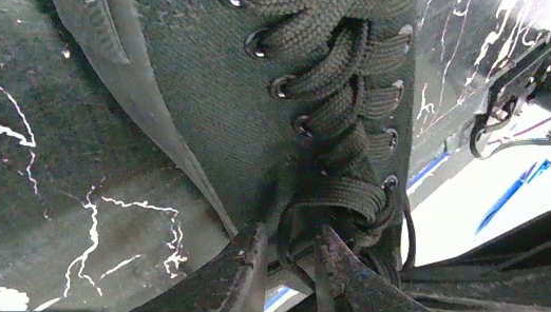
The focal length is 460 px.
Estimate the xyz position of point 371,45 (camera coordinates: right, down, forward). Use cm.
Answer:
(2.3, -2.7, 11.2)

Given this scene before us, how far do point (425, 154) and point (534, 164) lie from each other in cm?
56.7

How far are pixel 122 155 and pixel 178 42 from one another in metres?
0.063

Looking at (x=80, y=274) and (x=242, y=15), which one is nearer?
(x=242, y=15)

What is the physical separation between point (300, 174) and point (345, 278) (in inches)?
2.12

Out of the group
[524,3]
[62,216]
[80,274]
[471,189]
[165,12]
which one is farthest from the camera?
[471,189]

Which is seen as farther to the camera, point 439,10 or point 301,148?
point 439,10

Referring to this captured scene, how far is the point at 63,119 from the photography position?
4.92 inches

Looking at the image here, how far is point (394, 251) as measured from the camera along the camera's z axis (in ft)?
0.510

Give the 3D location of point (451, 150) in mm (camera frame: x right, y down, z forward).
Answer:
(155, -5, 395)

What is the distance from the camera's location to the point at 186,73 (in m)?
0.101

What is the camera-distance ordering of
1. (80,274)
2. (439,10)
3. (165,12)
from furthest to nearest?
(439,10)
(80,274)
(165,12)

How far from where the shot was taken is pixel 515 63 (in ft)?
1.263

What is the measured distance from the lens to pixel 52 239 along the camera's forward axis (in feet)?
0.480

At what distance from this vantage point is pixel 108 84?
0.389 feet

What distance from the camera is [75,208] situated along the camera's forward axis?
14.5 cm

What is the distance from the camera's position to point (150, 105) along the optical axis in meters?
0.110

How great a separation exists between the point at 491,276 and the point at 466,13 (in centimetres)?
16.7

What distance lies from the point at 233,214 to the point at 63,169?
53mm

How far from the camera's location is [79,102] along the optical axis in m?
0.125

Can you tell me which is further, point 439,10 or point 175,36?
point 439,10

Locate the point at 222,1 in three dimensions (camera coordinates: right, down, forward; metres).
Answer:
(-0.010, -0.030, 0.091)

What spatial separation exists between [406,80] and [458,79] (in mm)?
201
